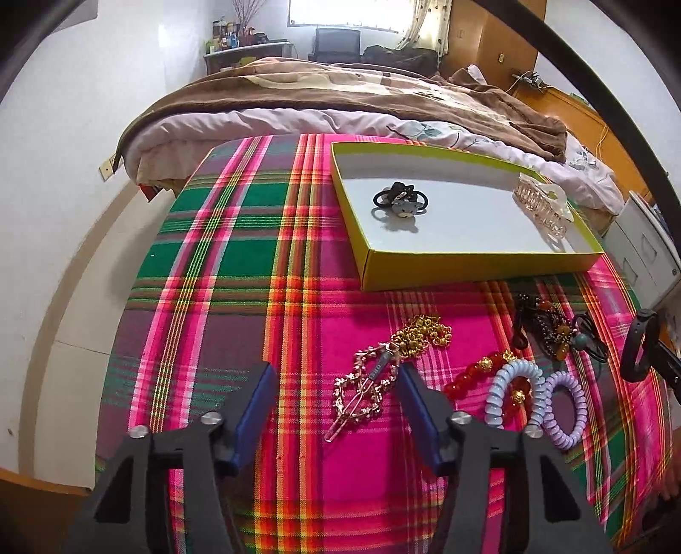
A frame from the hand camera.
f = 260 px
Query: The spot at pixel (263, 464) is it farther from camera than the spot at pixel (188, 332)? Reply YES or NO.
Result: NO.
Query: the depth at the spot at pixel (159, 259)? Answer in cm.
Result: 16.4 centimeters.
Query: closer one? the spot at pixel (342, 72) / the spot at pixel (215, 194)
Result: The spot at pixel (215, 194).
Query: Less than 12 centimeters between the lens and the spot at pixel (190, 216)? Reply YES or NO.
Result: NO.
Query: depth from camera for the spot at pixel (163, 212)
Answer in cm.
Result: 97.9 centimeters.
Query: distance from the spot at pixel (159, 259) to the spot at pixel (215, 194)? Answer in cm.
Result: 8.5 centimeters.
